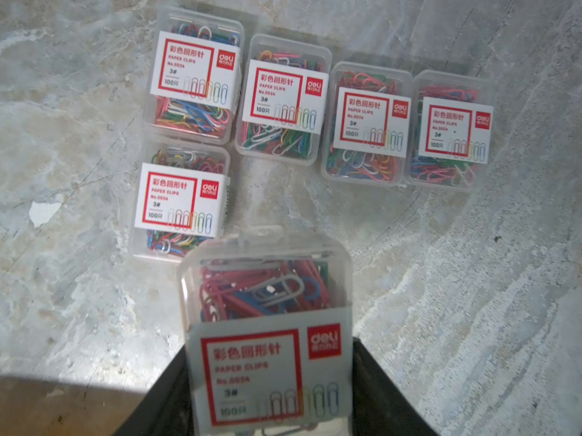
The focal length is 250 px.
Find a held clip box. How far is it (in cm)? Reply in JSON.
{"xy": [269, 336], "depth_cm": 7.2}
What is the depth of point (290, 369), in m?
0.073
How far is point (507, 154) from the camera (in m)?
0.191
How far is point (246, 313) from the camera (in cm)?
7.2
